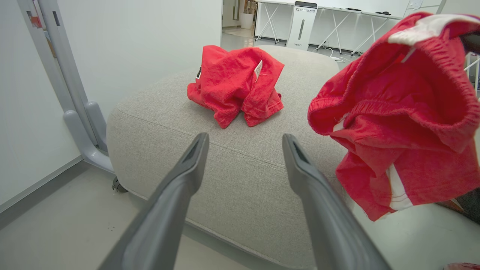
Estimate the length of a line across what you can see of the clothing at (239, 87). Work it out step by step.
Real size ≈ 16.7 cm
Edge pixels: (188, 85), (275, 90)
Size in the image = sqrt((275 - 188)^2 + (90 - 85)^2) = 87 px
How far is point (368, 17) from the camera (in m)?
2.85
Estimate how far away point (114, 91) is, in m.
0.65
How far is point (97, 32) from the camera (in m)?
0.54
